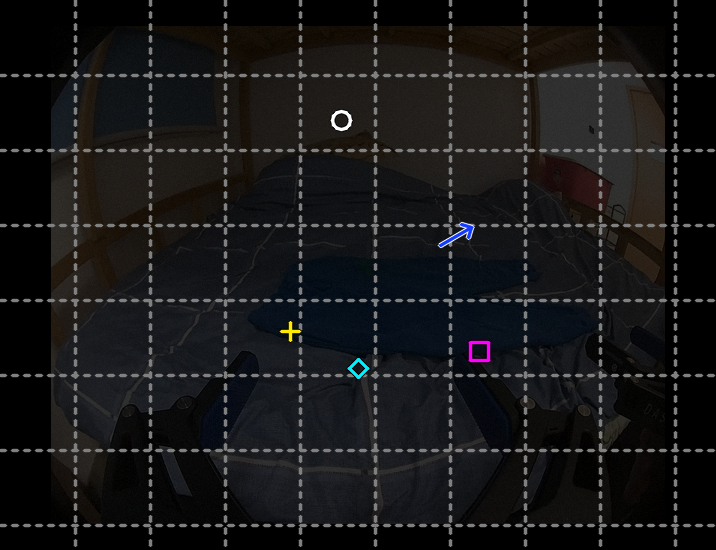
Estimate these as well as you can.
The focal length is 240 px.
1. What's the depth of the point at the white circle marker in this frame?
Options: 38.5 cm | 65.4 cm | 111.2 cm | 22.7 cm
111.2 cm
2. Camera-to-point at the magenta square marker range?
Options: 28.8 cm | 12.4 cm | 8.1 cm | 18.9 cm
28.8 cm
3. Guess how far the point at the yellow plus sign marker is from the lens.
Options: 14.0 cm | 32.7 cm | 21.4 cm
32.7 cm
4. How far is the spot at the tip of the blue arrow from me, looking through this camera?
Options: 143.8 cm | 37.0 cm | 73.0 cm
73.0 cm
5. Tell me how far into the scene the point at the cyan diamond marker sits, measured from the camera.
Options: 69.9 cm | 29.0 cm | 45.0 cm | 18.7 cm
29.0 cm
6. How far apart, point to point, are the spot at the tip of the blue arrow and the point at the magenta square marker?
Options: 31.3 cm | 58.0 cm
58.0 cm
